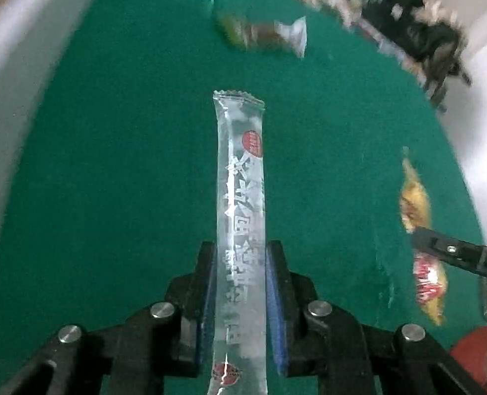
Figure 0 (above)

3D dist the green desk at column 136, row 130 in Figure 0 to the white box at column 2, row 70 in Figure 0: 13.4cm
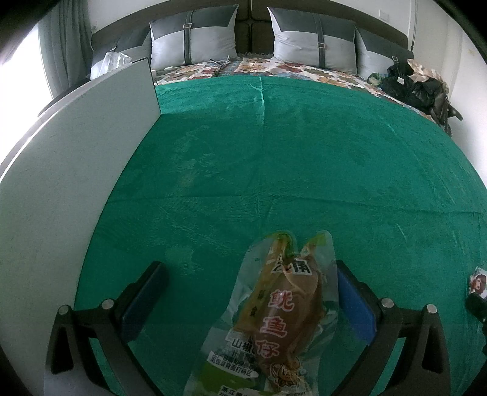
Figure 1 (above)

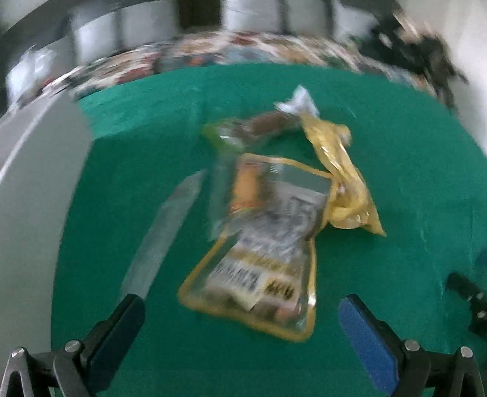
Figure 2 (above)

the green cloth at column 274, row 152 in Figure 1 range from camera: 17.5cm
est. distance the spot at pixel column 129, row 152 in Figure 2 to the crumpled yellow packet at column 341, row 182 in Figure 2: 24.0cm
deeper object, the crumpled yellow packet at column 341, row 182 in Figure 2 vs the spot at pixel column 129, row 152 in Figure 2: the spot at pixel column 129, row 152 in Figure 2
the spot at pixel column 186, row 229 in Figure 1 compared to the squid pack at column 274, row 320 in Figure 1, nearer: the squid pack at column 274, row 320 in Figure 1
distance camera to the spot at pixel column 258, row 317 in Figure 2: 13.3cm
